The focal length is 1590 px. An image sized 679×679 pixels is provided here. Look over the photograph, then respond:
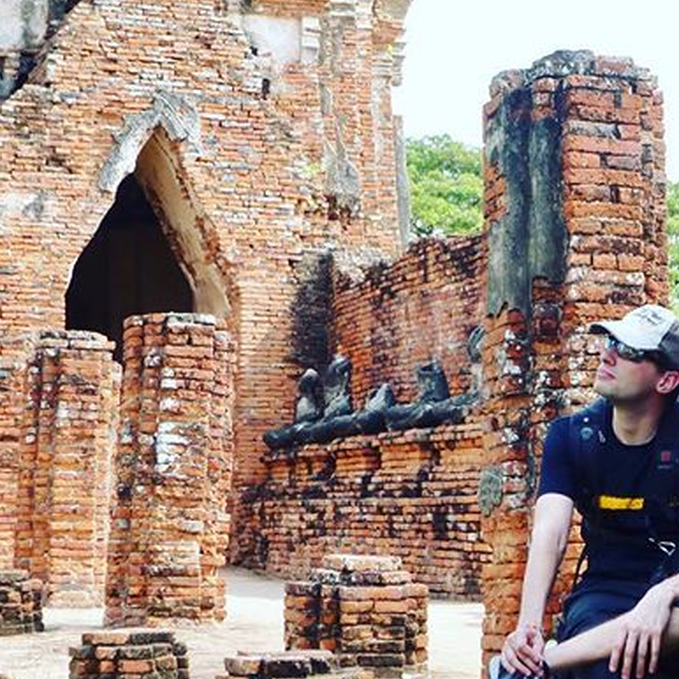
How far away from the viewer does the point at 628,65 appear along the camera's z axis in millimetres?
6091

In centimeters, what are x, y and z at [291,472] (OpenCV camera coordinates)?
(-52, 143, 1703)

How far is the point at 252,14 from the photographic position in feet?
67.7

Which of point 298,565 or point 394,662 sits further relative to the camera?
point 298,565

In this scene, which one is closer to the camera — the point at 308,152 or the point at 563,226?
the point at 563,226

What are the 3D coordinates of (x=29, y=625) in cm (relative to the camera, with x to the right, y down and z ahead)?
(-193, 178, 980)

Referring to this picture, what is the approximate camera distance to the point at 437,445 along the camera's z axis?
1386cm

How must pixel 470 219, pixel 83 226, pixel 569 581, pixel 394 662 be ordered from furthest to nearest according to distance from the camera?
pixel 470 219 → pixel 83 226 → pixel 394 662 → pixel 569 581

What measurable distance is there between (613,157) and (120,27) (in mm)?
13057

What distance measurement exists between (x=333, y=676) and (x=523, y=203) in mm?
1913

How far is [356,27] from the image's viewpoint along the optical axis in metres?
22.7

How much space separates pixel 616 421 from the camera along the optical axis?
12.1 feet

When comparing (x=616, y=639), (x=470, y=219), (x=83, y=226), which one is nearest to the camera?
(x=616, y=639)

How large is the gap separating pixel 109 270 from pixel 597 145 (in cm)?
1883

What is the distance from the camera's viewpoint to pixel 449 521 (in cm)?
1337

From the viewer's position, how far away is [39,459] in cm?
1270

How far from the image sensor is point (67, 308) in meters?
24.4

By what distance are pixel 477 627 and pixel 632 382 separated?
22.5 feet

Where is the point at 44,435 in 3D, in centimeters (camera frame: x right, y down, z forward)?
(-235, 76, 1264)

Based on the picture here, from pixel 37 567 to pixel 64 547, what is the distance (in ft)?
1.07

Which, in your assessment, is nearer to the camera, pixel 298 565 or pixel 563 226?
pixel 563 226

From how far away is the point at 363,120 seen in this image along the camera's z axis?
22.3 m

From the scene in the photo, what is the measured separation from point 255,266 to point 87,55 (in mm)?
3035
